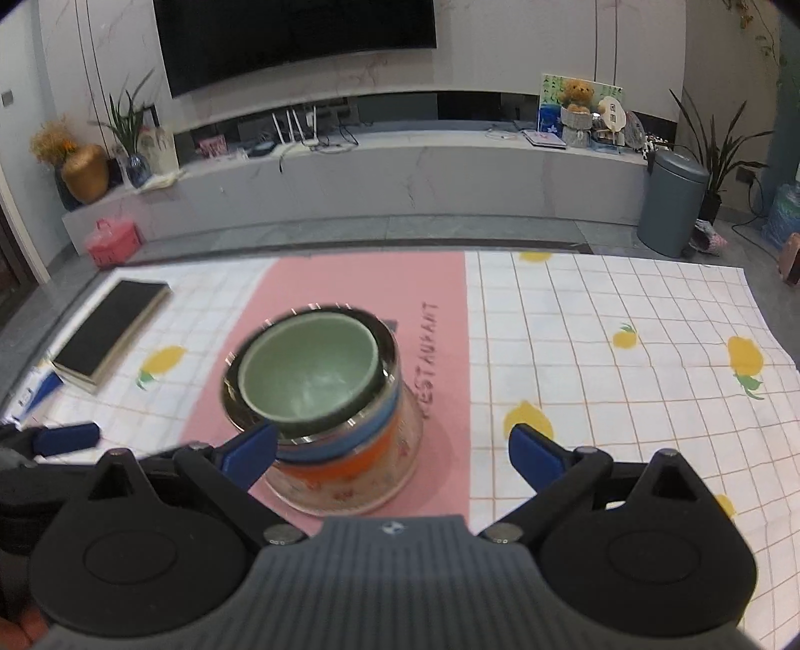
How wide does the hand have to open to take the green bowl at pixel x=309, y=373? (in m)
approximately 0.099 m

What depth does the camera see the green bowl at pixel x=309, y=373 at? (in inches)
approximately 11.1 in

